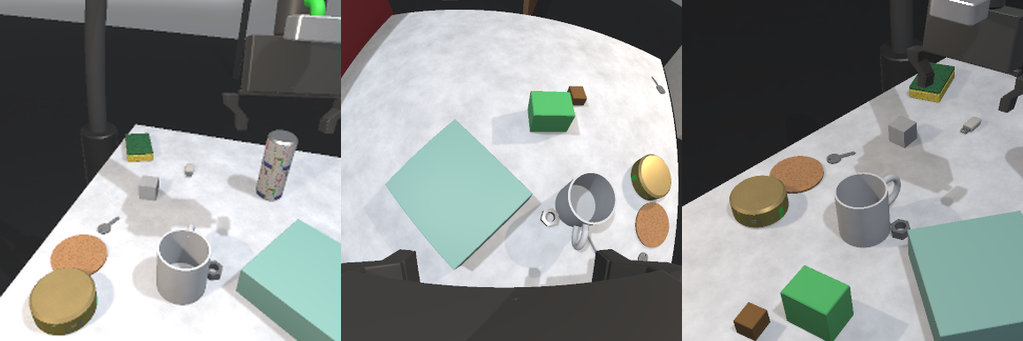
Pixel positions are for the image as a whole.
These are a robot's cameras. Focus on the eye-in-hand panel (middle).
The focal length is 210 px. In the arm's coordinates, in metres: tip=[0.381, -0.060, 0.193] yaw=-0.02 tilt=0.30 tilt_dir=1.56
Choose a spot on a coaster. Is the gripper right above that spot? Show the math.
Coaster: pixel (652, 224)
Spot straight below the gripper: (506, 247)
Offset right in the image ≈ 0.276 m
Offset up in the image ≈ 0.026 m
Image right, in the arm's axes = (cos(yaw), sin(yaw)) = (cos(-0.02), sin(-0.02)) = (1.000, -0.020)
Image up, in the arm's axes = (-sin(yaw), cos(yaw)) = (0.020, 1.000)
Move = offset right × image right + offset up × image up = 0.276 × (1.000, -0.020) + 0.026 × (0.020, 1.000) = (0.277, 0.020) m
Target = tip + move = (0.381, -0.060) + (0.277, 0.020) = (0.658, -0.040) m
Distance to move = √(0.277² + 0.020²) = 0.278 m
Lined up (within 0.02 m)? 0.278 ≥ 0.02, so no
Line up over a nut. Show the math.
Nut: pixel (553, 213)
Spot straight below the gripper: (506, 247)
Offset right in the image ≈ 0.075 m
Offset up in the image ≈ 0.054 m
Image right, in the arm's axes = (cos(yaw), sin(yaw)) = (cos(-0.02), sin(-0.02)) = (1.000, -0.020)
Image up, in the arm's axes = (-sin(yaw), cos(yaw)) = (0.020, 1.000)
Move = offset right × image right + offset up × image up = 0.075 × (1.000, -0.020) + 0.054 × (0.020, 1.000) = (0.076, 0.052) m
Target = tip + move = (0.381, -0.060) + (0.076, 0.052) = (0.457, -0.008) m
Distance to move = √(0.076² + 0.052²) = 0.092 m
Lined up before moving (within 0.02 m)? 0.092 ≥ 0.02, so no
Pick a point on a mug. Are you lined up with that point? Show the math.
Mug: pixel (587, 204)
Spot straight below the gripper: (506, 247)
Offset right in the image ≈ 0.137 m
Offset up in the image ≈ 0.068 m
Image right, in the arm's axes = (cos(yaw), sin(yaw)) = (cos(-0.02), sin(-0.02)) = (1.000, -0.020)
Image up, in the arm's axes = (-sin(yaw), cos(yaw)) = (0.020, 1.000)
Move = offset right × image right + offset up × image up = 0.137 × (1.000, -0.020) + 0.068 × (0.020, 1.000) = (0.138, 0.065) m
Target = tip + move = (0.381, -0.060) + (0.138, 0.065) = (0.519, 0.005) m
Distance to move = √(0.138² + 0.065²) = 0.153 m
Lined up (within 0.02 m)? 0.153 ≥ 0.02, so no
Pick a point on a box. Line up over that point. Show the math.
Box: pixel (457, 194)
Spot straight below the gripper: (506, 247)
Offset right in the image ≈ -0.070 m
Offset up in the image ≈ 0.078 m
Image right, in the arm's axes = (cos(yaw), sin(yaw)) = (cos(-0.02), sin(-0.02)) = (1.000, -0.020)
Image up, in the arm's axes = (-sin(yaw), cos(yaw)) = (0.020, 1.000)
Move = offset right × image right + offset up × image up = -0.070 × (1.000, -0.020) + 0.078 × (0.020, 1.000) = (-0.068, 0.079) m
Target = tip + move = (0.381, -0.060) + (-0.068, 0.079) = (0.313, 0.019) m
Distance to move = √((-0.068)² + 0.079²) = 0.104 m
Lined up before moving (within 0.02 m)? 0.104 ≥ 0.02, so no
